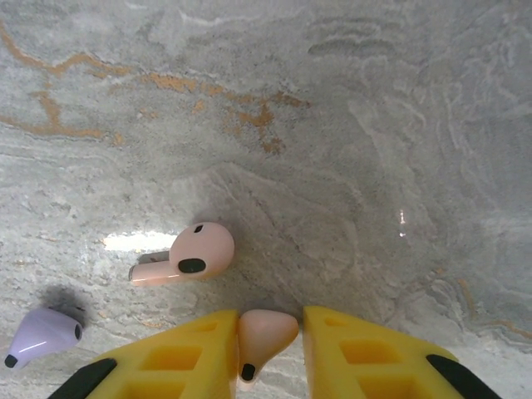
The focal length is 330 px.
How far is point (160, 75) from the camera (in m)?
0.073
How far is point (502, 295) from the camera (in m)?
0.086
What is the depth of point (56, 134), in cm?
8.0
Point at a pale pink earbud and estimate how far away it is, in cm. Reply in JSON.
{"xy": [265, 335], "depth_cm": 8.6}
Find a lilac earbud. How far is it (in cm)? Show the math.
Position in the image: (42, 335)
Opposite edges: (30, 311), (47, 354)
Span in pixels = √((47 − 30)² + (354 − 311)²) = 46 px
True span ≈ 1.3 cm
Depth = focal length × true span ÷ span in pixels = 330 × 1.3 ÷ 46 = 9.3 cm
